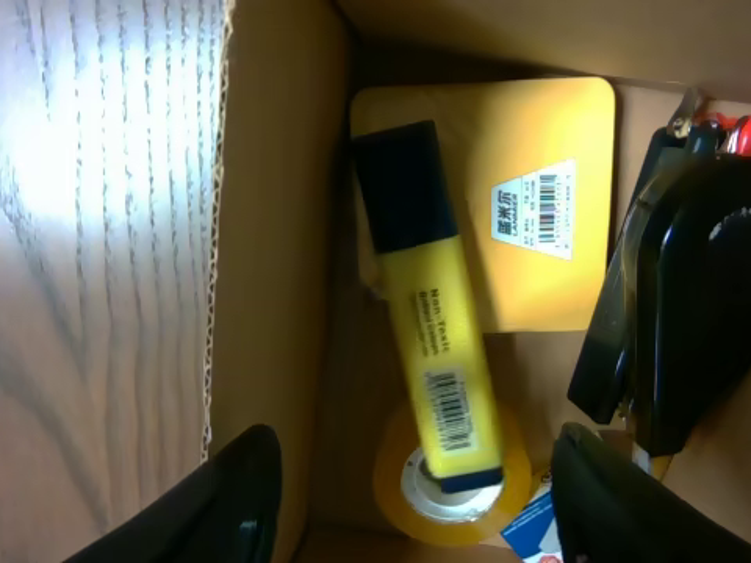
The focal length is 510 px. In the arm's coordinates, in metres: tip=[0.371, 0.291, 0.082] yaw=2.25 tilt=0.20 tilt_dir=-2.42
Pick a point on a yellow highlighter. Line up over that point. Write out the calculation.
Yellow highlighter: at (424, 313)
Spot straight below the gripper: (413, 341)
Offset right in the picture ≈ 0.003 m
Offset up in the picture ≈ 0.009 m
Picture right, in the arm's axes = (cos(yaw), sin(yaw)) = (cos(2.25), sin(2.25)) = (-0.628, 0.778)
Picture up, in the arm's axes = (-sin(yaw), cos(yaw)) = (-0.778, -0.628)
Move = offset right × picture right + offset up × picture up = 0.003 × (-0.628, 0.778) + 0.009 × (-0.778, -0.628) = (-0.009, -0.003) m
New position = tip + move = (0.371, 0.291) + (-0.009, -0.003) = (0.362, 0.288) m
Distance to move = √((-0.009)² + (-0.003)²) = 0.009 m
Lined up already (within 0.02 m)? 0.009 < 0.02, so yes
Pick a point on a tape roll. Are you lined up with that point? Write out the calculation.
Tape roll: at (399, 509)
Spot straight below the gripper: (413, 341)
Offset right in the picture ≈ -0.004 m
Offset up in the picture ≈ -0.066 m
Picture right, in the arm's axes = (cos(yaw), sin(yaw)) = (cos(2.25), sin(2.25)) = (-0.628, 0.778)
Picture up, in the arm's axes = (-sin(yaw), cos(yaw)) = (-0.778, -0.628)
Move = offset right × picture right + offset up × picture up = -0.004 × (-0.628, 0.778) + (-0.066) × (-0.778, -0.628) = (0.054, 0.038) m
New position = tip + move = (0.371, 0.291) + (0.054, 0.038) = (0.425, 0.329) m
Distance to move = √(0.054² + 0.038²) = 0.066 m
Lined up (within 0.02 m)? 0.066 ≥ 0.02, so no
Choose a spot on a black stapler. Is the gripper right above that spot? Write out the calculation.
Black stapler: at (698, 297)
Spot straight below the gripper: (413, 341)
Offset right in the picture ≈ 0.074 m
Offset up in the picture ≈ 0.021 m
Picture right, in the arm's axes = (cos(yaw), sin(yaw)) = (cos(2.25), sin(2.25)) = (-0.628, 0.778)
Picture up, in the arm's axes = (-sin(yaw), cos(yaw)) = (-0.778, -0.628)
Move = offset right × picture right + offset up × picture up = 0.074 × (-0.628, 0.778) + 0.021 × (-0.778, -0.628) = (-0.063, 0.044) m
New position = tip + move = (0.371, 0.291) + (-0.063, 0.044) = (0.308, 0.335) m
Distance to move = √((-0.063)² + 0.044²) = 0.077 m
Lined up (within 0.02 m)? 0.077 ≥ 0.02, so no
